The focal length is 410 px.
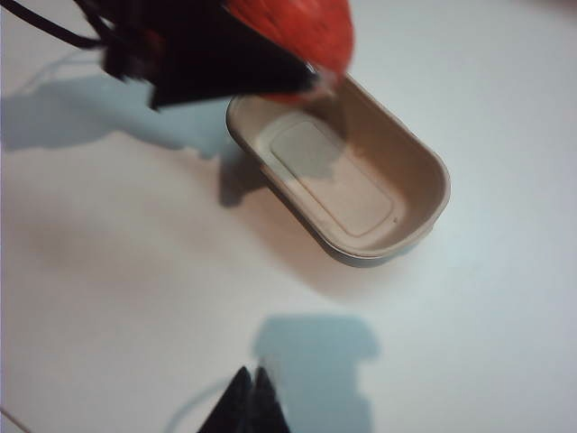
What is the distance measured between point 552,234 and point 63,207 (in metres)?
0.42

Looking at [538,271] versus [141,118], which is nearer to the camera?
[538,271]

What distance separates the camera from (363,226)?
346 millimetres

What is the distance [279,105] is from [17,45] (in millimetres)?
296

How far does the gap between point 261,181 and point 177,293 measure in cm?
11.9

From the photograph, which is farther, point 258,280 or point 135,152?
point 135,152

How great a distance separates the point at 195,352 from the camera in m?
0.31

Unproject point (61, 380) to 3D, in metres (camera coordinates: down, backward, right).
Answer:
(0.121, -0.301, -0.170)

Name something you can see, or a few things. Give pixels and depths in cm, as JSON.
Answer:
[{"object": "orange", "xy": [302, 29], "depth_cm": 20.7}]

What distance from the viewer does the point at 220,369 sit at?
0.30m

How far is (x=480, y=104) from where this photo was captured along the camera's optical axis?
39.9cm

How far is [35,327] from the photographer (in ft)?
1.04

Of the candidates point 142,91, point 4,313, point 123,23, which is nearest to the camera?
point 123,23

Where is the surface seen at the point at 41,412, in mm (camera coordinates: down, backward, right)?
(141, -293, -181)

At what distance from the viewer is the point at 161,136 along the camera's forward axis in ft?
1.27

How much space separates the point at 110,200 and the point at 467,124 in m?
0.33

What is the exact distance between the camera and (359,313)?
0.32m

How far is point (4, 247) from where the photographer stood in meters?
0.34
